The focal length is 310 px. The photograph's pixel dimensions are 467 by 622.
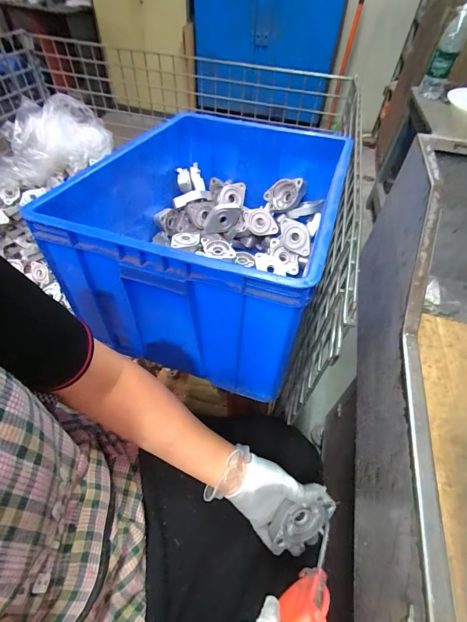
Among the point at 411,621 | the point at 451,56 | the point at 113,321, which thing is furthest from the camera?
the point at 451,56

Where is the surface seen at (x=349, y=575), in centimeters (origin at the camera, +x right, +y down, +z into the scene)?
(24.7, 56.2, 66.2)

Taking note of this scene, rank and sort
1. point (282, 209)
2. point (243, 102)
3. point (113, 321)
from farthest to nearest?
point (243, 102) → point (282, 209) → point (113, 321)

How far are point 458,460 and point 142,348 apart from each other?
1.587 ft

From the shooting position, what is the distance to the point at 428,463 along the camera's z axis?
263 millimetres

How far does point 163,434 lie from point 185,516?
13.6 centimetres

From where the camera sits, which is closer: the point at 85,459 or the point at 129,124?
the point at 85,459

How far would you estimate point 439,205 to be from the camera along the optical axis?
14.83 inches

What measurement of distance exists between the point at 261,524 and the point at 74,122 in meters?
1.392

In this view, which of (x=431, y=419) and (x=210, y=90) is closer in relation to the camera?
(x=431, y=419)

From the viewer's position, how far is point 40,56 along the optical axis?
1109mm

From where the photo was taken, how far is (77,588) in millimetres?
302

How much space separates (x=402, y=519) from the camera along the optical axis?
0.262 metres

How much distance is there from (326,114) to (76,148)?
895mm

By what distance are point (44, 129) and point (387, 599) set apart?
4.840 feet

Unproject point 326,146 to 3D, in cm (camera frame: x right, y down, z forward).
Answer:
(21.0, -37.4, 70.8)

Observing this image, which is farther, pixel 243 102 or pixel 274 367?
pixel 243 102

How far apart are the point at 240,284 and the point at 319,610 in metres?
0.341

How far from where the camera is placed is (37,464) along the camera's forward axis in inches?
9.37

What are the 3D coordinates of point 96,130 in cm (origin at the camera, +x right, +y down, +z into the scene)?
(-52.0, -68.4, 117.8)

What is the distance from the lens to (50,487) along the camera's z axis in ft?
0.822

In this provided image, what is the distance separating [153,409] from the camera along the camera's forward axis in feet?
1.288

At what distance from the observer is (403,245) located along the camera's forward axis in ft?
1.406
